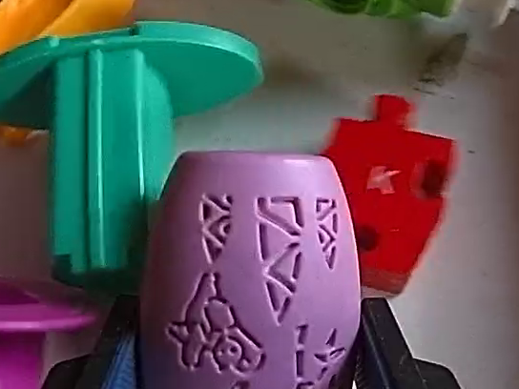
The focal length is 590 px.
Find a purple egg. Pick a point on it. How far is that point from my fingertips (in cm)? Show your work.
Where the fingertips would meet: pixel (254, 319), depth ≈ 12.9 cm
Purple egg: pixel (250, 284), depth ≈ 10.0 cm
Forward = object depth - fingertip depth = 10.0 - 12.9 = -2.9 cm
Right of the fingertips ≈ -0.1 cm
Down from the fingertips ≈ -1.5 cm
Total distance = √(forward² + right² + down²) = √((-2.9)² + (-0.1)² + (-1.5)²) = 3.3 cm
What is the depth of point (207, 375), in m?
0.097
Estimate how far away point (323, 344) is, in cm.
10.0
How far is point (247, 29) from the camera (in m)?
0.177
